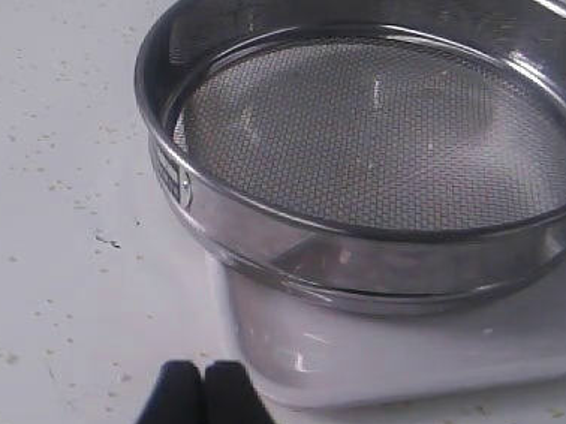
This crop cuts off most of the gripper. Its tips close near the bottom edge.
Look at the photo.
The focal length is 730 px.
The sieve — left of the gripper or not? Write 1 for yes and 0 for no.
0

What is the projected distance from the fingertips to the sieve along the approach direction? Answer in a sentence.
Along where the gripper points, the separation between its tips and the sieve is 242 millimeters.

